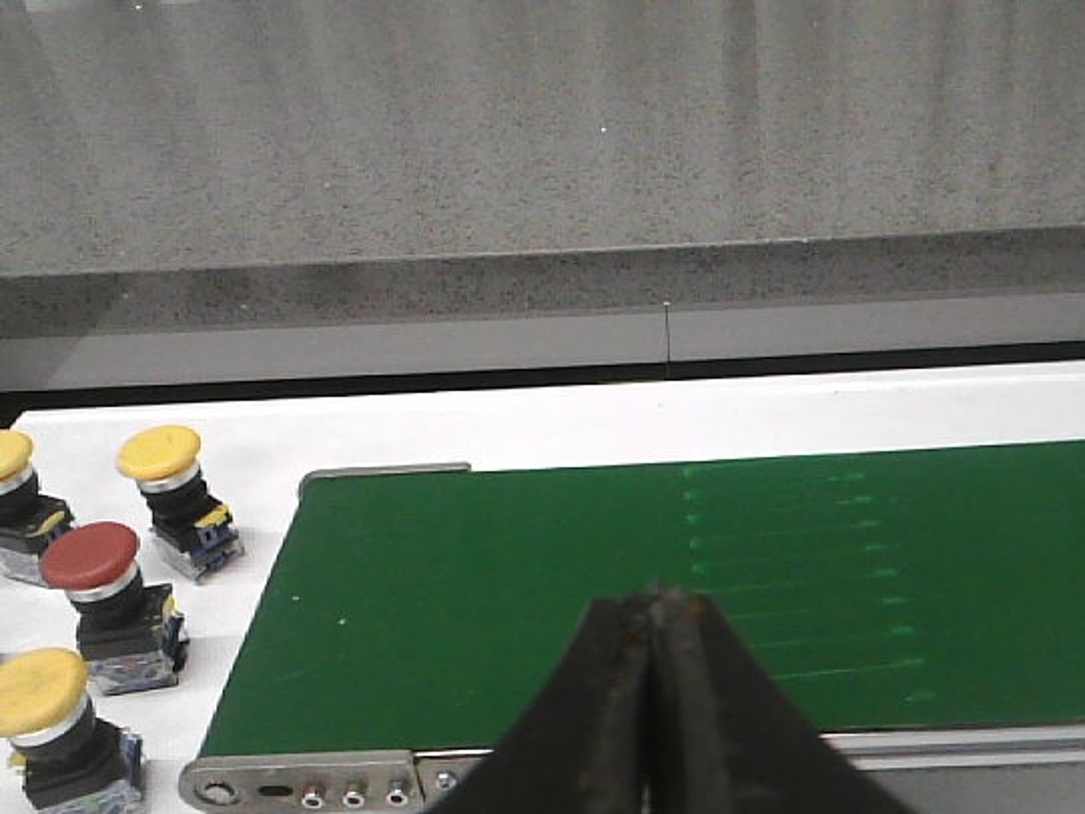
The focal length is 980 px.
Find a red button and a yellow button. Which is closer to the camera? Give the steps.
Red button: at (91, 556), depth ≈ 41.2 cm
Yellow button: at (157, 452), depth ≈ 47.0 cm
Depths: 41.2 < 47.0
Answer: red button
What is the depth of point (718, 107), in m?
0.735
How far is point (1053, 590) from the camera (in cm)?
37.8
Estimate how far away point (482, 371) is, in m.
0.631
